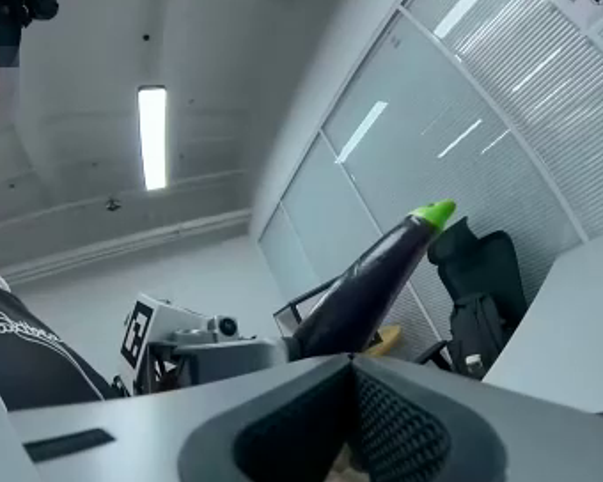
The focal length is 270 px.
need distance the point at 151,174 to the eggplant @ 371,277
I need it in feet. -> Best guess: 9.5 feet.
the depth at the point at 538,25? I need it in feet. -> Roughly 2.2 feet.
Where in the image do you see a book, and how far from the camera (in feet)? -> I can't spot any book.
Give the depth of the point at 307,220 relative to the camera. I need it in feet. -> 8.9 feet from the camera.
